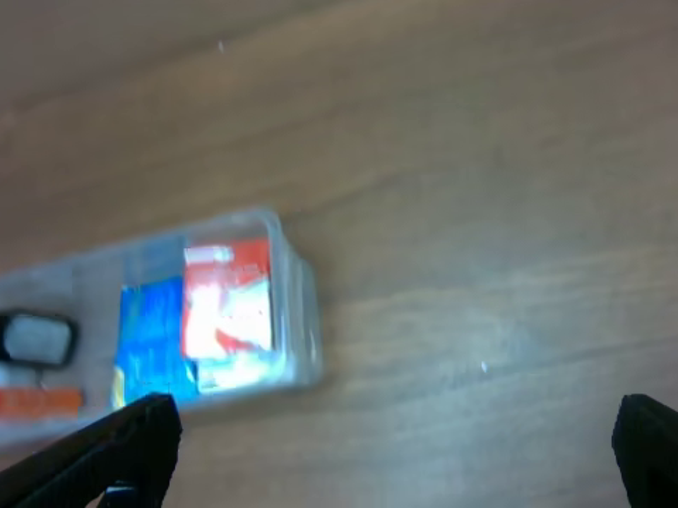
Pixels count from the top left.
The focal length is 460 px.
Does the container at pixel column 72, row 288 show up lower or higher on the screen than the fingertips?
Higher
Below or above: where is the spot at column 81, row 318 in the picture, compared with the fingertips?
Above
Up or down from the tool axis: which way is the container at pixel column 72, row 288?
Down
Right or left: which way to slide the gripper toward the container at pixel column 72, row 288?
Left
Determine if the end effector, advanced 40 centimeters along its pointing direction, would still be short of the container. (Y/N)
N
